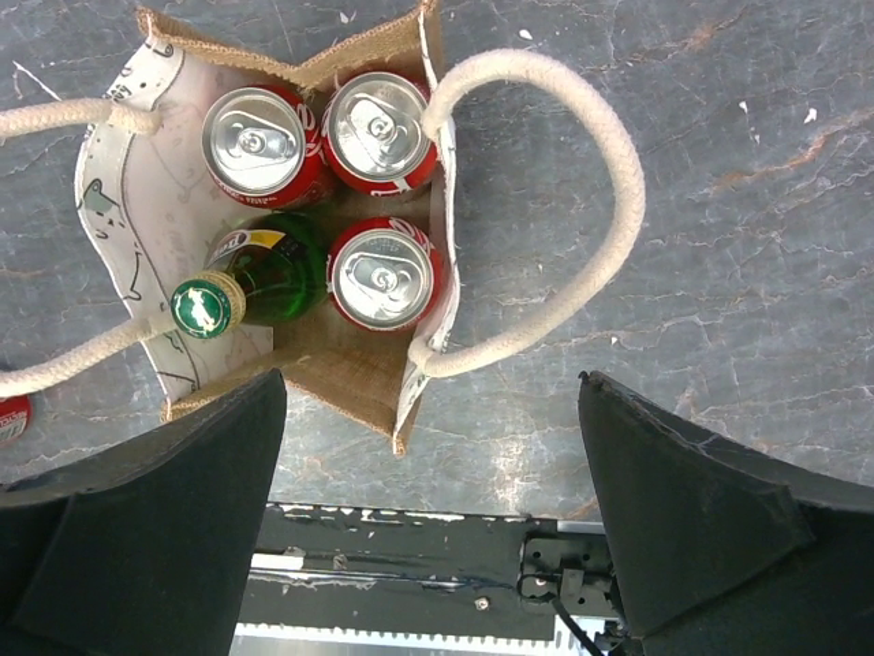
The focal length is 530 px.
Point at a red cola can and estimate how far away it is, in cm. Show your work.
Location: (262, 140)
Opposite edges: (208, 167), (318, 132)
Span in the image = sqrt((318 - 208)^2 + (167 - 132)^2) = 115 px
Real span ≈ 6.0 cm
Distance = focal length * real span / span in the image = 530 * 6.0 / 115 = 27.7 cm
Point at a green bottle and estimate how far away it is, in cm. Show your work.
Location: (262, 279)
Opposite edges: (233, 231), (262, 324)
Span in the image = sqrt((262 - 233)^2 + (324 - 231)^2) = 97 px
Real span ≈ 5.3 cm
Distance = focal length * real span / span in the image = 530 * 5.3 / 97 = 29.0 cm
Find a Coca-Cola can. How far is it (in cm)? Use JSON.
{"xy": [17, 409], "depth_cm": 40.8}
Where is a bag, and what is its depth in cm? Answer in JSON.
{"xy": [153, 211], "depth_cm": 30.0}
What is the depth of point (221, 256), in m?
0.265
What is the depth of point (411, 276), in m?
0.285
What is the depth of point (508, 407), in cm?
41.7
